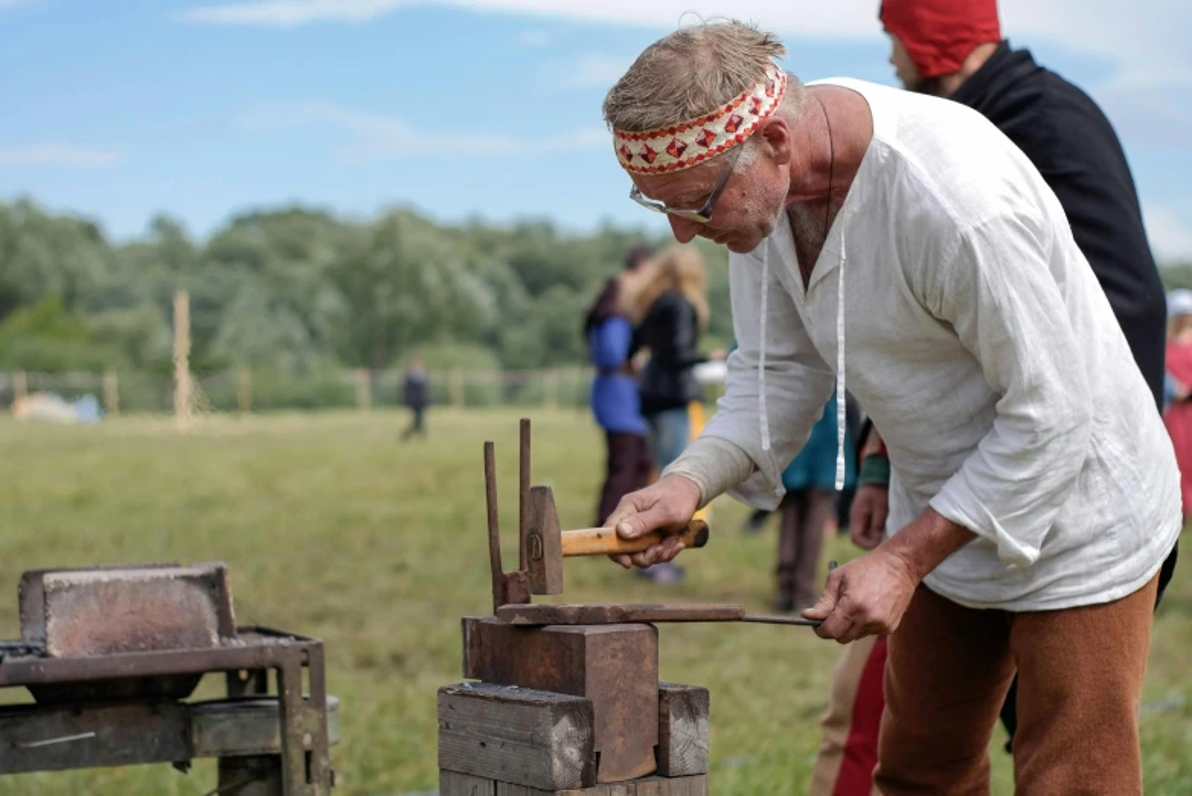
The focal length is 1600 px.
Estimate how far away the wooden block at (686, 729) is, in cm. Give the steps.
Endpoints: (684, 684), (681, 776)
Physical size ≈ 14.2 cm
Apparent size = √((684 − 681)² + (776 − 684)²) = 92 px
Depth = focal length × physical size / apparent size = 1600 × 14.2 / 92 = 247.0 cm
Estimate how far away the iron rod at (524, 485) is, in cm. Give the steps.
Endpoints: (525, 417), (524, 570)
Physical size ≈ 24.5 cm
Apparent size = √((525 − 524)² + (570 − 417)²) = 153 px
Depth = focal length × physical size / apparent size = 1600 × 24.5 / 153 = 256.2 cm
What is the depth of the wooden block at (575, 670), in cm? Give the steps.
Endpoints: (463, 672), (658, 672)
Physical size ≈ 29.6 cm
Apparent size = 658 − 463 = 195 px
Depth = focal length × physical size / apparent size = 1600 × 29.6 / 195 = 242.9 cm
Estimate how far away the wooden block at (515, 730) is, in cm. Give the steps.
Endpoints: (437, 723), (593, 749)
Physical size ≈ 23.5 cm
Apparent size = √((593 − 437)² + (749 − 723)²) = 158 px
Depth = focal length × physical size / apparent size = 1600 × 23.5 / 158 = 238.0 cm
